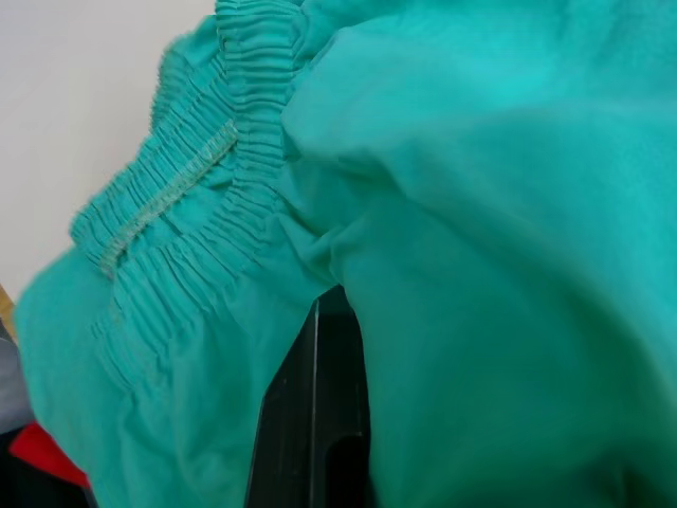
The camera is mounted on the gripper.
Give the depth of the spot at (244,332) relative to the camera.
0.100 m
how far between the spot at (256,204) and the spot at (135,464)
0.070 m
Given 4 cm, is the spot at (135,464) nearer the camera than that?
no
